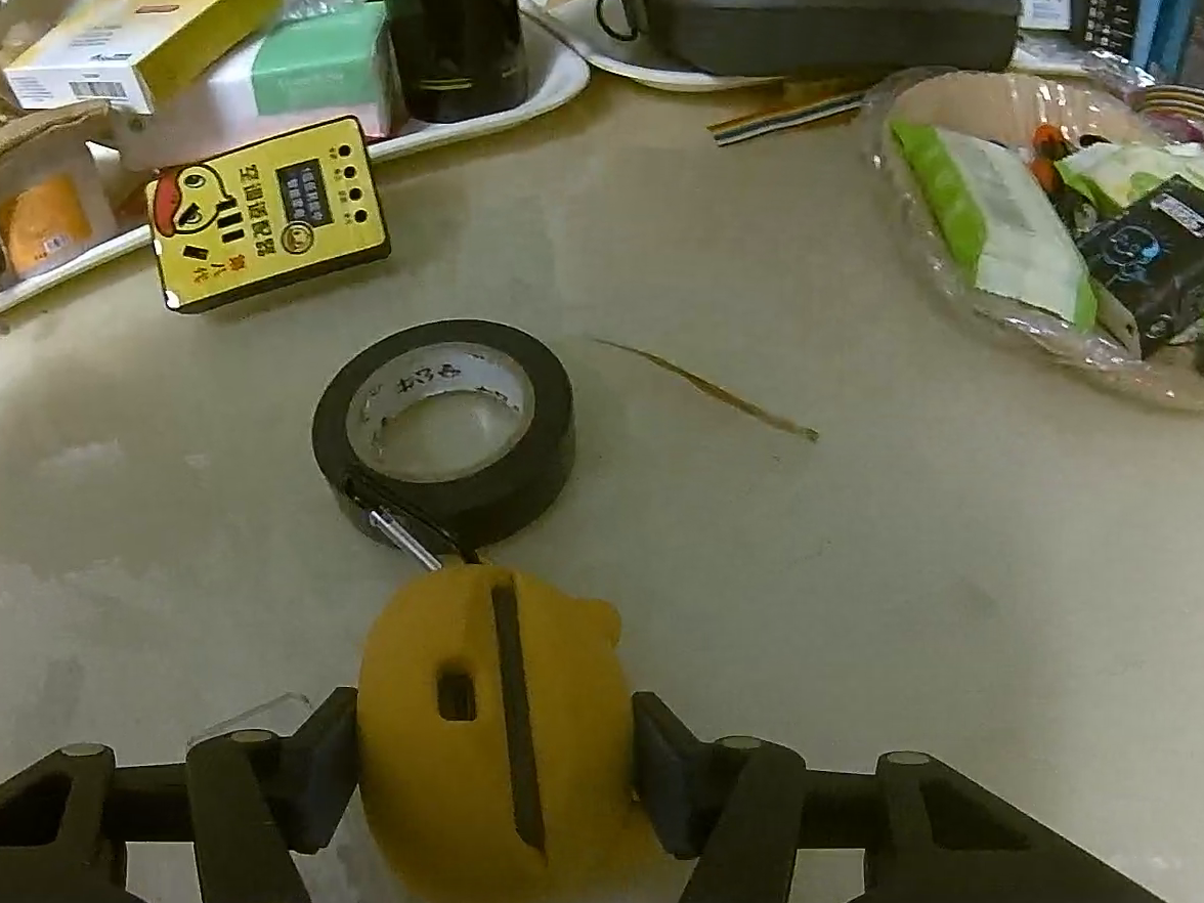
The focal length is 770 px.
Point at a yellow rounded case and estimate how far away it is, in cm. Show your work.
Pixel: (498, 735)
Opposite edges: (361, 742), (632, 725)
Size in the image = √((632 − 361)² + (742 − 725)²) = 272 px
Physical size ≈ 4.3 cm
Depth = focal length × physical size ÷ size in the image = 770 × 4.3 ÷ 272 = 12.2 cm
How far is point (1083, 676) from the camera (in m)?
0.154
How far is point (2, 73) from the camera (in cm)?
30.5
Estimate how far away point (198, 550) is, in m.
0.214
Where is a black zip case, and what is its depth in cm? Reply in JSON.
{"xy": [825, 8], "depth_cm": 26.2}
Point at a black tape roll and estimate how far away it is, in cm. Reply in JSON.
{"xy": [443, 428], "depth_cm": 22.7}
